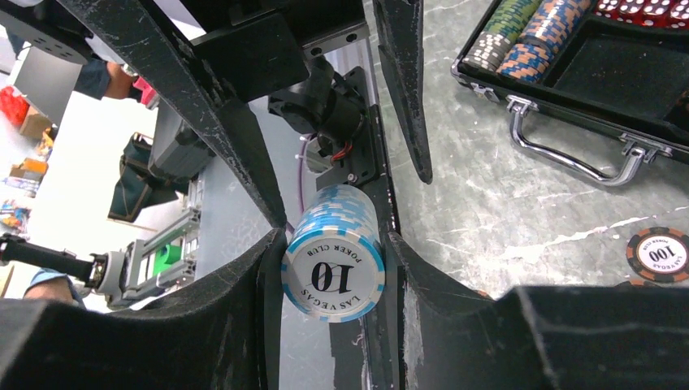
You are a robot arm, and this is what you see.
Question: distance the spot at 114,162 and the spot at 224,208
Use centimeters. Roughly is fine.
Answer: 209 centimeters

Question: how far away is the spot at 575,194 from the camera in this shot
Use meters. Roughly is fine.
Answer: 0.30 meters

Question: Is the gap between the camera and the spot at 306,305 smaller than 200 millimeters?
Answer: yes

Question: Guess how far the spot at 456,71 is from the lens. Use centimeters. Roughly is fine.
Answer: 39 centimeters

